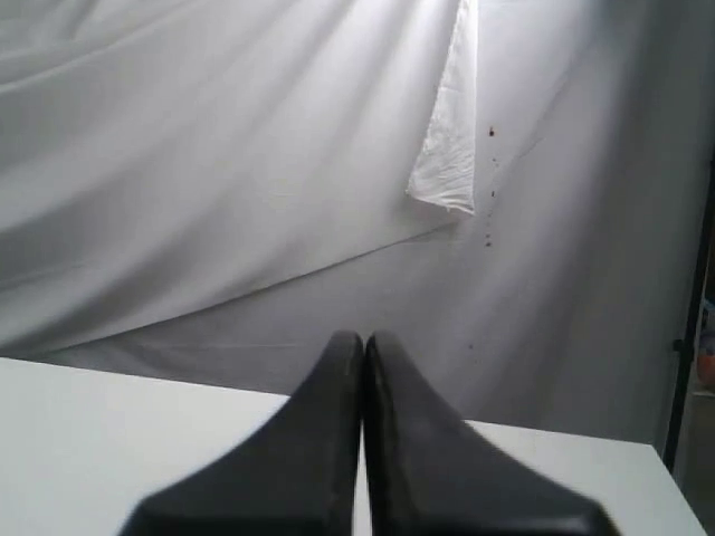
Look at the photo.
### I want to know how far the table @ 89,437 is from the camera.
0.652 m

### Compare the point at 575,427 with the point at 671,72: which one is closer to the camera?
The point at 671,72

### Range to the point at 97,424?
0.680 m

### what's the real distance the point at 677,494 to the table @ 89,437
0.671 m

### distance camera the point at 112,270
1.294 m

